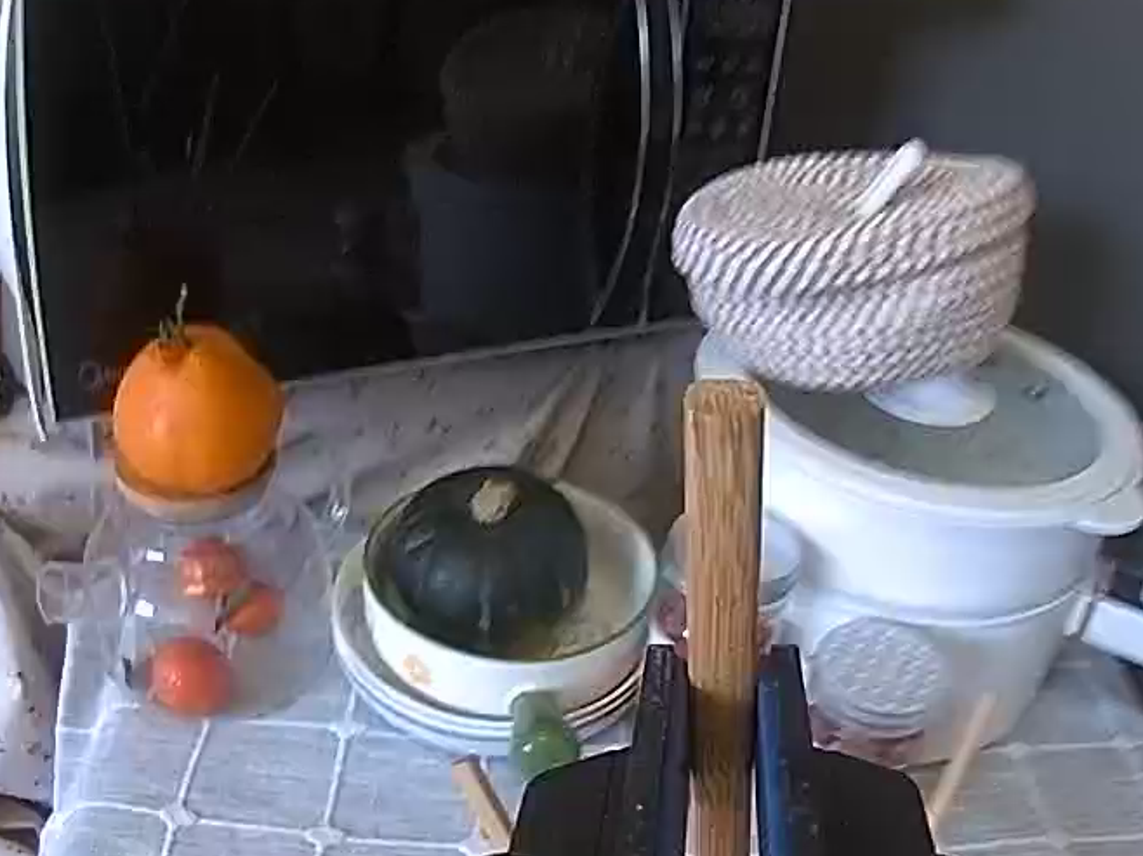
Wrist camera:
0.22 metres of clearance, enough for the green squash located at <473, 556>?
yes
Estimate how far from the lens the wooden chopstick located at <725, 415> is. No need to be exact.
Estimated at 11 centimetres.
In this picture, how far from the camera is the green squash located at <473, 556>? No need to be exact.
50 centimetres from the camera.
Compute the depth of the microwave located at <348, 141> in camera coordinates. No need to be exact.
Estimated at 52 centimetres.
